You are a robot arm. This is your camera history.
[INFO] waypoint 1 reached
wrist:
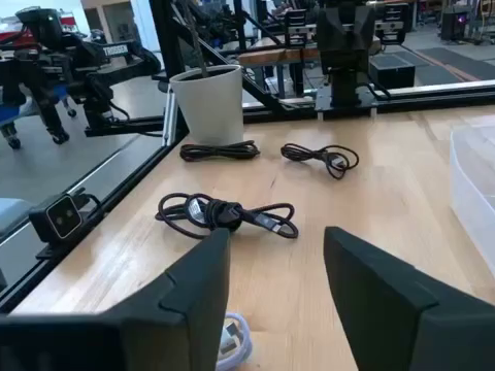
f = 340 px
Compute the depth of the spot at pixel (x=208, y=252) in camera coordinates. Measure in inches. Around 3.3 inches.
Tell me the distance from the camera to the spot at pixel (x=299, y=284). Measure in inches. Around 12.3 inches.
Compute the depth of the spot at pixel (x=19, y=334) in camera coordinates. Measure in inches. Around 1.3 inches.
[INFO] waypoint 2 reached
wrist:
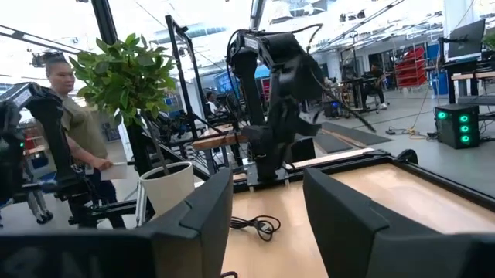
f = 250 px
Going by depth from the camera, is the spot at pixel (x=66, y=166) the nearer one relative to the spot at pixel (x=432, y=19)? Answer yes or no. Yes.
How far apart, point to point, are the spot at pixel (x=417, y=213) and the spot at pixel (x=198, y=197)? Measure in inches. Around 21.2 inches.
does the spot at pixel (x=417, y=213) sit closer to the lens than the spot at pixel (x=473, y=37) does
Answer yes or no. Yes.
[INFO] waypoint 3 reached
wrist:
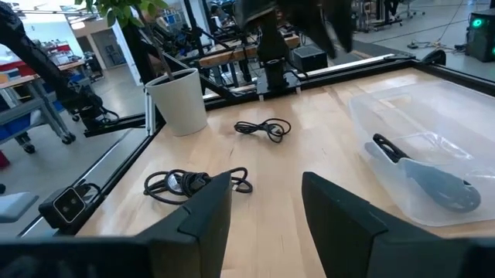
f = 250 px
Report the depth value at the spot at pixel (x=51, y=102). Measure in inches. Around 143.1 inches.
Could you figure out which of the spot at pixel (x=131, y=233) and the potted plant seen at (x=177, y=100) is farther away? The potted plant seen at (x=177, y=100).
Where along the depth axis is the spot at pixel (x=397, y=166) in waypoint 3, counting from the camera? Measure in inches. Around 9.7 inches.
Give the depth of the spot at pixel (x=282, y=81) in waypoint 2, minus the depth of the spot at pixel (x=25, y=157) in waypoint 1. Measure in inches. -133.4 inches.
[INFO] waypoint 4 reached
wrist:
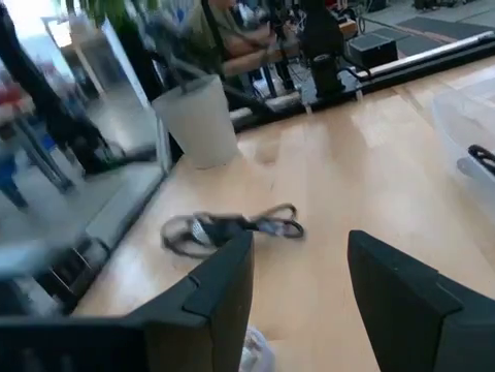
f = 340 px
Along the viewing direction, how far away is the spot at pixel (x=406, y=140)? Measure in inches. Around 18.3 inches.
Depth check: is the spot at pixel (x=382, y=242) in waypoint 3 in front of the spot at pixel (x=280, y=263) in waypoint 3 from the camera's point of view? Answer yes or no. Yes.
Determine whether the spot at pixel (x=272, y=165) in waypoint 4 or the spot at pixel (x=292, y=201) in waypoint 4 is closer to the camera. The spot at pixel (x=292, y=201) in waypoint 4.
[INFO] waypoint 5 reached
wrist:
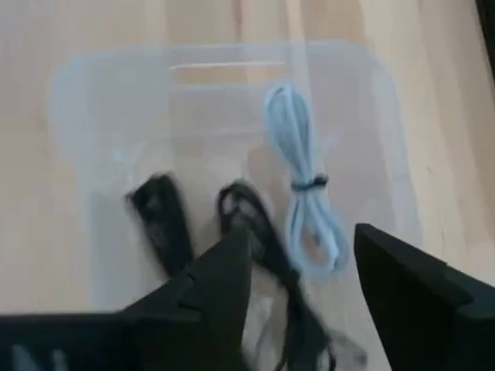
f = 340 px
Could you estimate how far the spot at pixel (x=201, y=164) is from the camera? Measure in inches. Around 8.4 inches.
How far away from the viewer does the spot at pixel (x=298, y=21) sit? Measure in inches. Around 9.4 inches.
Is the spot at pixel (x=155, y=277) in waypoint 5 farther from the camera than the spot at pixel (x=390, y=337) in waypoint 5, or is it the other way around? The spot at pixel (x=155, y=277) in waypoint 5.
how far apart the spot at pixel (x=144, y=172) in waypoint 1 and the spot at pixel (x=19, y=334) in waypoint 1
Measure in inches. Around 23.5 inches.
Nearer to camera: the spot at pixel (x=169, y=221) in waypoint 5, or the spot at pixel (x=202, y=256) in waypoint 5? The spot at pixel (x=202, y=256) in waypoint 5.
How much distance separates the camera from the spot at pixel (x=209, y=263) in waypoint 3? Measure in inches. Around 2.6 inches.
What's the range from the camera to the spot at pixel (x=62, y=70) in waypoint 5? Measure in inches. Around 8.6 inches.
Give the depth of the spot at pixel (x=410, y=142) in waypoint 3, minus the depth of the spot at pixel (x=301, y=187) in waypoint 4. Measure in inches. -2.8 inches.
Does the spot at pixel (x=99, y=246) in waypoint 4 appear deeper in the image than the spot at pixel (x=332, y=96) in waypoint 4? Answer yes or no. No.
